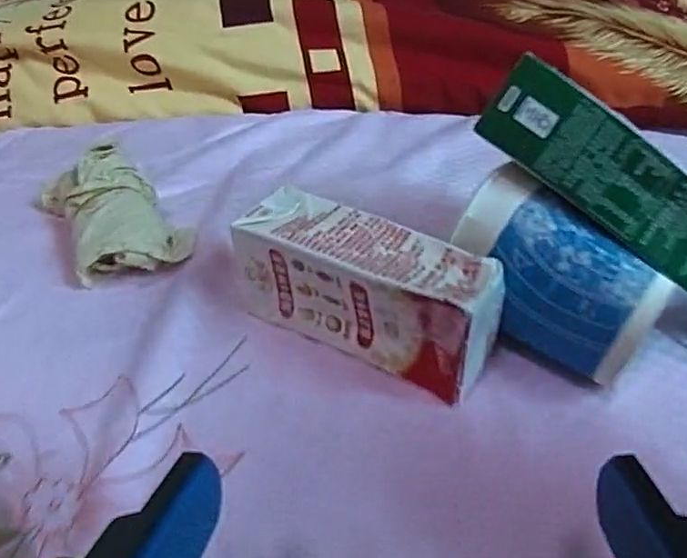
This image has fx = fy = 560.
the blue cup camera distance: 20 cm.
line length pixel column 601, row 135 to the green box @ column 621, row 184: 2 cm.
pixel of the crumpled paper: column 114, row 214
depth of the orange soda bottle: Not visible.
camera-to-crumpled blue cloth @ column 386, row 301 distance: Crumpled blue cloth not found.
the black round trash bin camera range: Not in this picture.
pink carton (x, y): column 369, row 296
